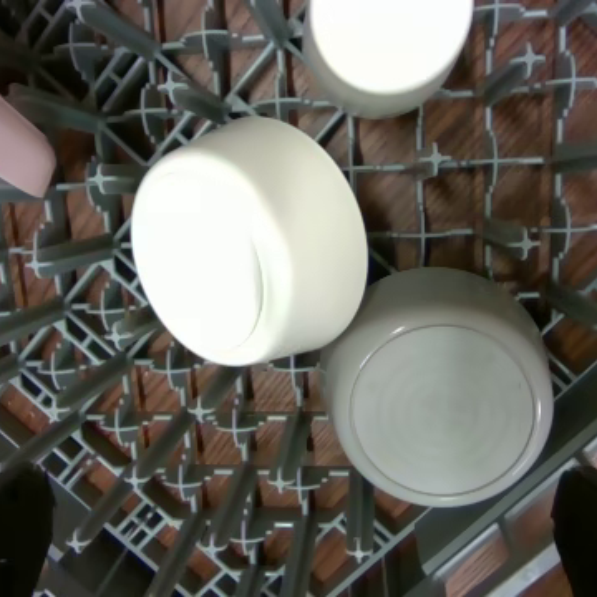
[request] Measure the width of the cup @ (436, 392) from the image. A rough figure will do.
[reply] About 101 mm
